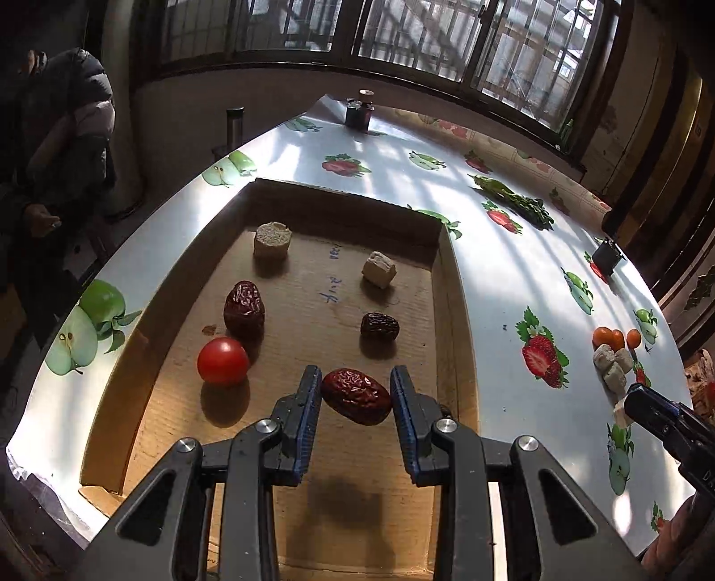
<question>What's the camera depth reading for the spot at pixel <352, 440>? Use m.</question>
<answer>roughly 0.149 m</answer>
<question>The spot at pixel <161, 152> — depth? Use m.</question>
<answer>roughly 1.244 m</answer>
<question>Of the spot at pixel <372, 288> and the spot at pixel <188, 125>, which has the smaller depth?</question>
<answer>the spot at pixel <372, 288></answer>
